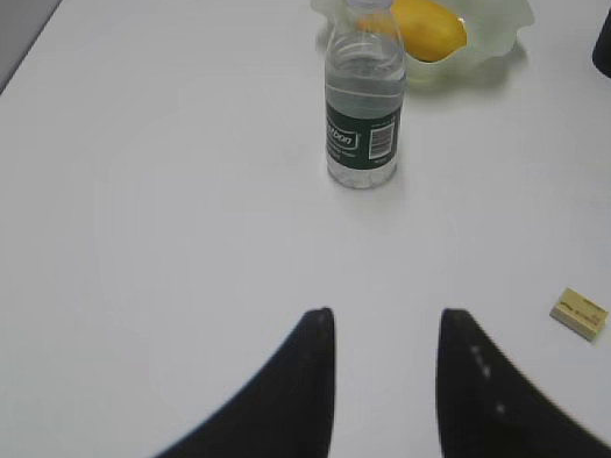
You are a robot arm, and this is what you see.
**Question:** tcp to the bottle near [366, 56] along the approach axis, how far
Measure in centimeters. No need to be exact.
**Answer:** 29 centimeters.

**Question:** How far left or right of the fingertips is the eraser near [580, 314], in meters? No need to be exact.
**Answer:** Right by 0.14 meters.

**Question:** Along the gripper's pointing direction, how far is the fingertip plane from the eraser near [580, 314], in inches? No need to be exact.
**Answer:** 9 inches.

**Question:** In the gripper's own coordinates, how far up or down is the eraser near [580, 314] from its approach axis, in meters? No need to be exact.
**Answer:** Down by 0.14 meters.

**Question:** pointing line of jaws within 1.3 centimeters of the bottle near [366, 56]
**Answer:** No.

